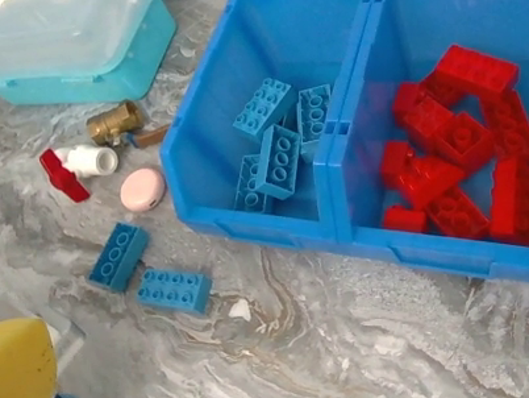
How far does the hand need to go straight ahead to be even with the blue bin at pixel (434, 241)? Answer in a sentence.

Along where the gripper points, the separation between its tips and the blue bin at pixel (434, 241) is 23.0 cm.

The gripper must shift which way to line up with the bricks at pixel (461, 149), left or right? Answer in a sentence.

The side of the gripper that the bricks at pixel (461, 149) is on is the right.

In order to align with the blue bin at pixel (434, 241), should the arm translate left or right? Answer in a sentence.

To center on the blue bin at pixel (434, 241), the arm must translate right.

Looking down the gripper's axis, how far ahead of the tips is the bricks at pixel (461, 149)? Answer in a sentence.

The gripper's remaining advance to be level with the bricks at pixel (461, 149) is 30.8 cm.

